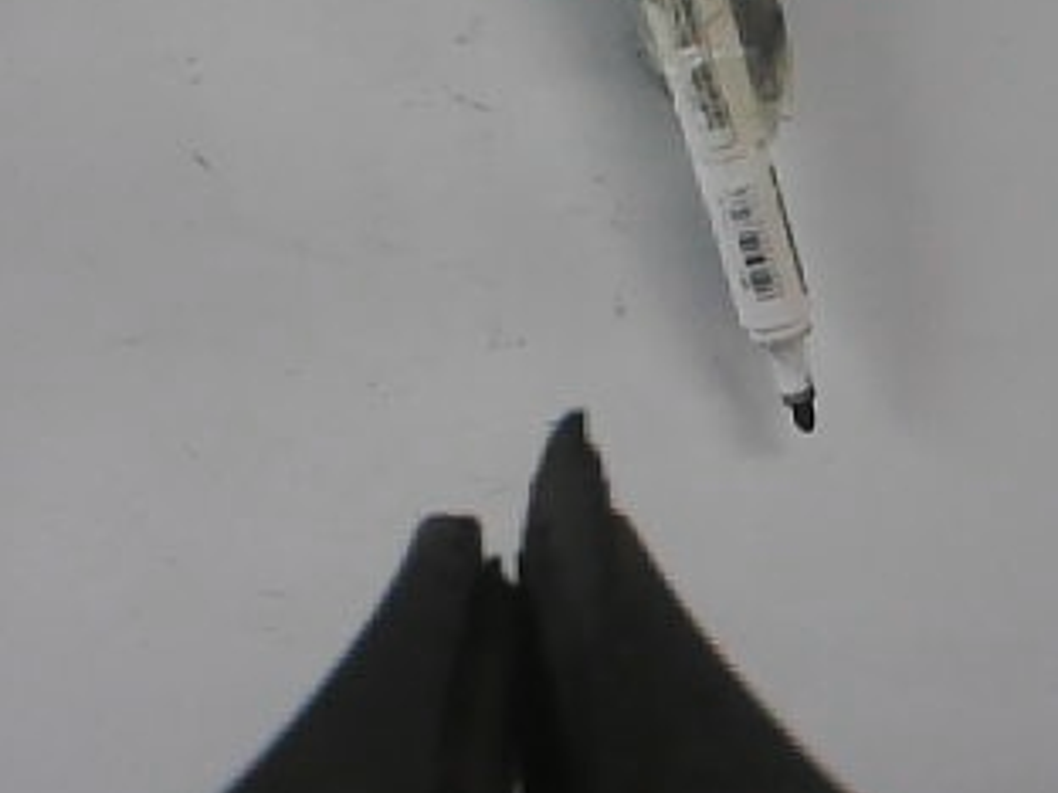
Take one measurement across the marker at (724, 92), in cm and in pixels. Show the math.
Real span ≈ 2.3 cm
Edge pixels: (677, 108), (787, 72)
Span in pixels = sqrt((787 - 677)^2 + (108 - 72)^2) = 116 px
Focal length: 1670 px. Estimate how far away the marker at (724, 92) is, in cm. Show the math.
Distance from the camera = focal length * real span / span in pixels = 1670 * 2.3 / 116 = 33.1 cm
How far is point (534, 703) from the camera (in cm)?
10.4
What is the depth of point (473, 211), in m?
0.342
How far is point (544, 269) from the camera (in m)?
0.344
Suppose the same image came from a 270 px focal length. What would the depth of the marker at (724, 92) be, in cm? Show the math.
Distance from the camera = focal length * real span / span in pixels = 270 * 2.3 / 116 = 5.4 cm
